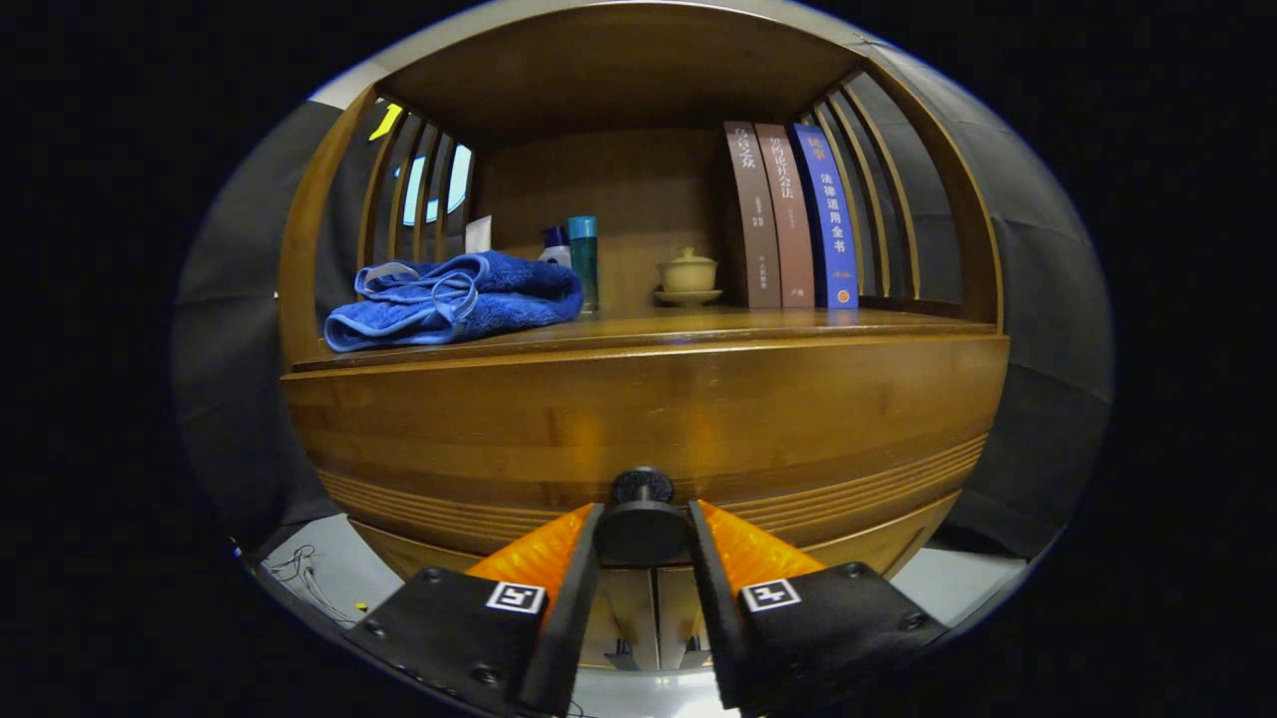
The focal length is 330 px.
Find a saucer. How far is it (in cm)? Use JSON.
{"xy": [680, 297], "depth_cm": 38.4}
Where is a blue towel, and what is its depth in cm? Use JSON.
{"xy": [454, 310], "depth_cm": 14.6}
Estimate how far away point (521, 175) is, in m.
0.413
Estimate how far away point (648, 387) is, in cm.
13.3
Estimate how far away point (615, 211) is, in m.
0.436
